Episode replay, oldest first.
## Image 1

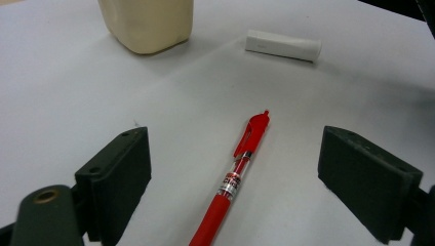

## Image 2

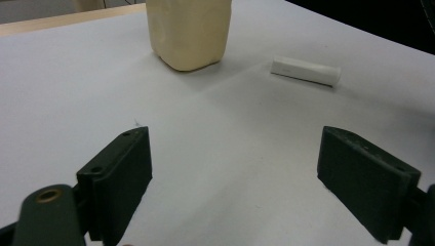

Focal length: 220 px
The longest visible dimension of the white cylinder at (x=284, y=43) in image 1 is 8.8 cm.
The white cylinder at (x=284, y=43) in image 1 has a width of 2.4 cm.
